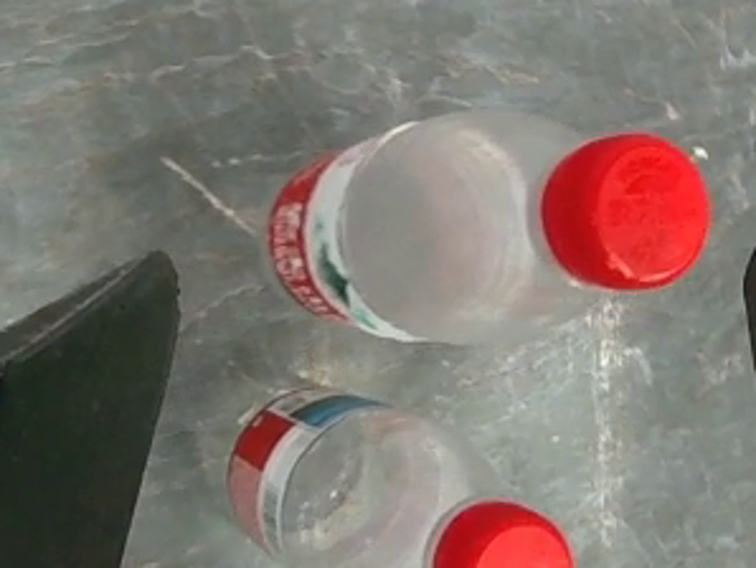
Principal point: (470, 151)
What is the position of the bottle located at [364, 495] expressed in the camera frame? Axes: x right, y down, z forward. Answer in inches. (-1.2, 3.8, 10.8)
